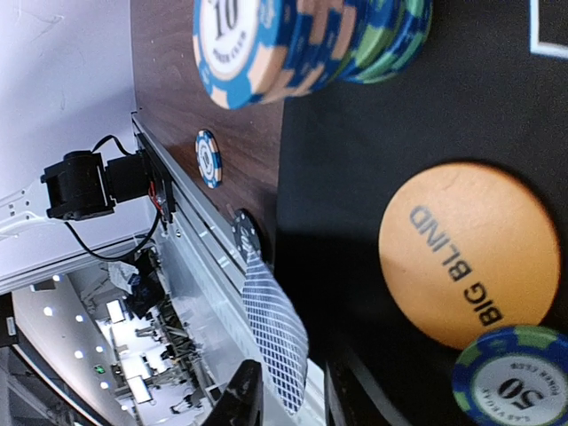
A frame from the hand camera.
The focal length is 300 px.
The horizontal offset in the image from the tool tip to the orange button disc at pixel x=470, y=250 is 0.039 m right.
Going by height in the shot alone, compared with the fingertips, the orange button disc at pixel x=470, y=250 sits higher.
